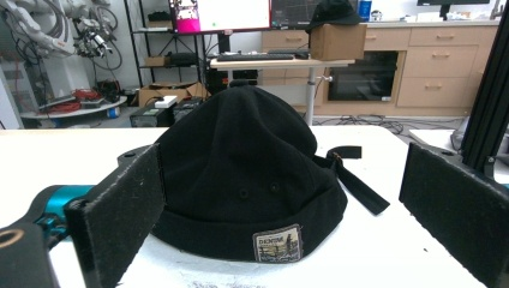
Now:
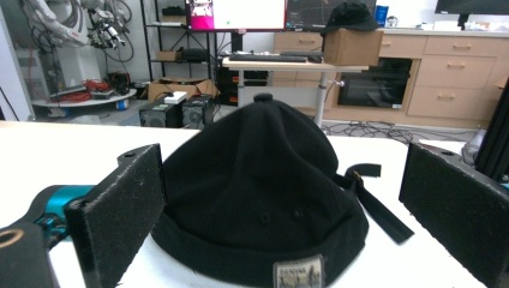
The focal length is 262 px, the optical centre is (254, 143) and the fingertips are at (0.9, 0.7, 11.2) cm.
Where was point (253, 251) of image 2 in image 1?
[233, 224]
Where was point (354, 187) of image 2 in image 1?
[334, 167]
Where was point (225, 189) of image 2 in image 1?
[204, 169]
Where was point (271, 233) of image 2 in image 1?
[250, 207]
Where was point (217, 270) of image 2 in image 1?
[201, 246]
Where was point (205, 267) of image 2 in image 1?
[190, 244]
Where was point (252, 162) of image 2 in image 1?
[228, 142]
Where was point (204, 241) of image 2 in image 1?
[187, 219]
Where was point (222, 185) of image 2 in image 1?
[202, 166]
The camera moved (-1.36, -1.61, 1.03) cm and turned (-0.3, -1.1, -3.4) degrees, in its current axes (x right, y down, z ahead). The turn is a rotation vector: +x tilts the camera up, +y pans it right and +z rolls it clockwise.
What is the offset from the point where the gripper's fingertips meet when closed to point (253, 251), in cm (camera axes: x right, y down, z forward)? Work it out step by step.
Match in image 1: (233, 224)
Lens distortion: small
With the camera's turn undone = (233, 224) rotated by (0.3, 1.1, 3.4) degrees = (233, 221)
Shift in y = 221 - 251 = -30 px
Pixels from centre = 221 - 143 = 78 px
Depth = (focal length * move down - pixels from centre * move ahead) / shift = (262 * (-1.61) - 78 * 1.03) / (-30) = (-421.82 - 80.34) / (-30) = -502.16 / (-30) = 16.7 cm
Right of the camera = (x - centre x) * depth / focal length = (253 - 254) * 16.7 / 262 = -0.1 cm
Down from the camera = (y - centre y) * depth / focal length = (251 - 143) * 16.7 / 262 = 6.9 cm
Offset = (right, down, depth) - fingertips = (-0.1, 6.9, 16.7) - (0.9, 0.7, 11.2) = (-1.0, 6.2, 5.5) cm
Would the fingertips close on that exact spot? no
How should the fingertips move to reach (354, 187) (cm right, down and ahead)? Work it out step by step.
Match in image 1: (334, 167)
Lens distortion: small
With the camera's turn undone = (334, 167) rotated by (0.3, 1.1, 3.4) degrees = (338, 171)
Shift in x = 338 - 354 = -16 px
Pixels from centre = 338 - 254 = 84 px
Depth = (focal length * move right - pixels from centre * move ahead) / shift = (262 * (-1.36) - 84 * 1.03) / (-16) = (-356.32 - 86.52) / (-16) = -442.84 / (-16) = 27.7 cm
Right of the camera = (x - centre x) * depth / focal length = (354 - 254) * 27.7 / 262 = 10.6 cm
Down from the camera = (y - centre y) * depth / focal length = (187 - 143) * 27.7 / 262 = 4.7 cm
Offset = (right, down, depth) - fingertips = (10.6, 4.7, 27.7) - (0.9, 0.7, 11.2) = (9.7, 4.0, 16.5) cm
Would the fingertips close on that exact spot? no
